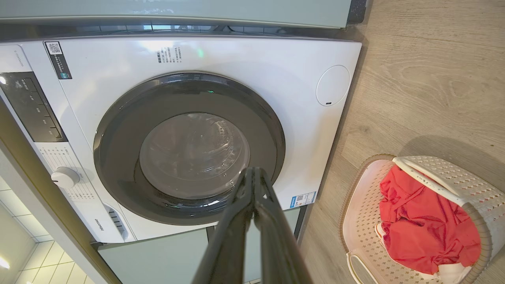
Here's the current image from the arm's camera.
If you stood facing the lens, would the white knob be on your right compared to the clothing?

yes

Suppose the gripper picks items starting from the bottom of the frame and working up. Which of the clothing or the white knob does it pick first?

the clothing

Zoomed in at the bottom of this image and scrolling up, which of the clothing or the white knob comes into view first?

the clothing

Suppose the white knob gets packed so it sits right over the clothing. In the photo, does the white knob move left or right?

right

